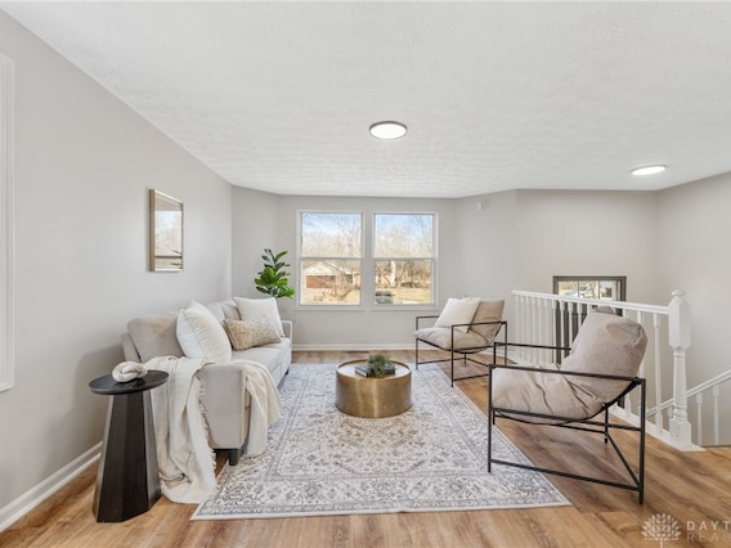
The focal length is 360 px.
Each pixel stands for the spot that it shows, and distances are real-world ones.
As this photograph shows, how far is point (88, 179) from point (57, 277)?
25.3 inches

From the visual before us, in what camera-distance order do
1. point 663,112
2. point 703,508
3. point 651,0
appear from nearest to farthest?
point 651,0 < point 703,508 < point 663,112

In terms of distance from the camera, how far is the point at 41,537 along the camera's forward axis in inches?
63.9

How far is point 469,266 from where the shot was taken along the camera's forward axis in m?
5.37

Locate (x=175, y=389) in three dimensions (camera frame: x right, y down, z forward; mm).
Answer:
(-1074, 654, 2049)

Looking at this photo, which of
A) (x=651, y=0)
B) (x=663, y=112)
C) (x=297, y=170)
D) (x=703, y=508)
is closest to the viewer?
(x=651, y=0)

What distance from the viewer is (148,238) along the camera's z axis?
2.89 meters

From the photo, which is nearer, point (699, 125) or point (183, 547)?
point (183, 547)

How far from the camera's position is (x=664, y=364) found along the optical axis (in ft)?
15.0

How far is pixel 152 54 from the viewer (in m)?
1.94

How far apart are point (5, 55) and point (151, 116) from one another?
41.9 inches

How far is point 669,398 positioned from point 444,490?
14.3 ft

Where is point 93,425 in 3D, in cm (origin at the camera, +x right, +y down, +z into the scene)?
(-170, 95, 227)

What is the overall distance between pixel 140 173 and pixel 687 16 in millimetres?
3415

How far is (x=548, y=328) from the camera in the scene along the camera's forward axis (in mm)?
4710

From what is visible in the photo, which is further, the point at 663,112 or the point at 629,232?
the point at 629,232

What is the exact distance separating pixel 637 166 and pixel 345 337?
165 inches

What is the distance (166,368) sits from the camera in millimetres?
2106

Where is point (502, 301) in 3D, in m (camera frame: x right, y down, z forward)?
(1.58, 0.32, 4.06)

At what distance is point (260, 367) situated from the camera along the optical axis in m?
2.40

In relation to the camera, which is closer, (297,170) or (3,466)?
(3,466)

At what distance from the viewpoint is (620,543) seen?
1.53 metres

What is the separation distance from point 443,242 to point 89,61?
14.8 feet
